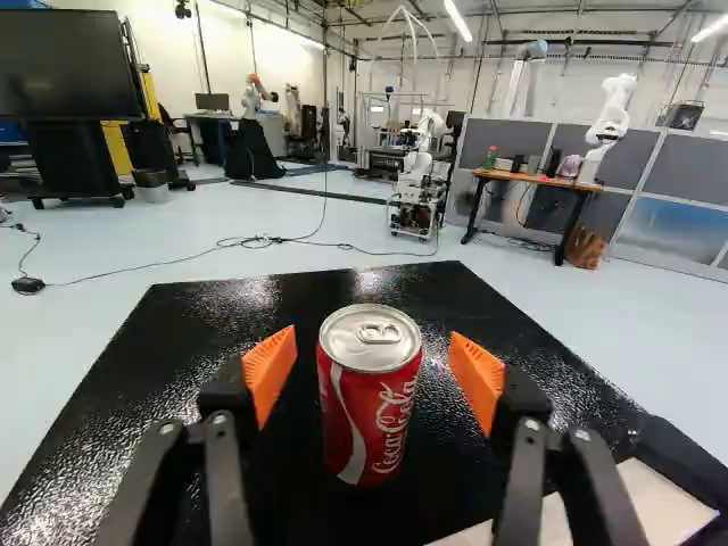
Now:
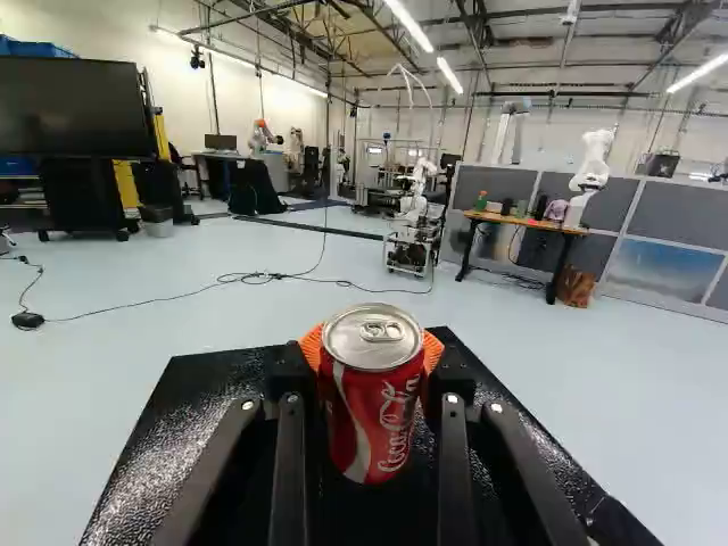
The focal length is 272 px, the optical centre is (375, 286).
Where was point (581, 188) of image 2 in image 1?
[599, 139]
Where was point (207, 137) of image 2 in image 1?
[198, 96]
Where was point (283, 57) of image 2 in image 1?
[275, 3]
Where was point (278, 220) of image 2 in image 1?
[276, 184]
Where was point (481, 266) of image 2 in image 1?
[488, 229]
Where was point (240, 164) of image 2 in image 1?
[234, 125]
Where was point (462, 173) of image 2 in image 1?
[470, 127]
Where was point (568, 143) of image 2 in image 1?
[583, 98]
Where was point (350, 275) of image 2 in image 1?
[352, 239]
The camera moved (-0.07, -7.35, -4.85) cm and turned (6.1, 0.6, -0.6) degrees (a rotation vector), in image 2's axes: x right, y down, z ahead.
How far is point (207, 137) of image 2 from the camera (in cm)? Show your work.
Same point in image 1: (198, 96)
Lens distortion: small
Without the rotation = (198, 96) rotated by (-6.1, -0.6, 0.6) degrees = (207, 133)
Disparity in y = 133 - 137 = -4 px, too small to triangulate
Estimated depth ~ 595.1 cm
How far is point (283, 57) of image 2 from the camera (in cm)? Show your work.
Same point in image 1: (275, 3)
Lens distortion: too large to triangulate
Estimated depth ~ 658.1 cm
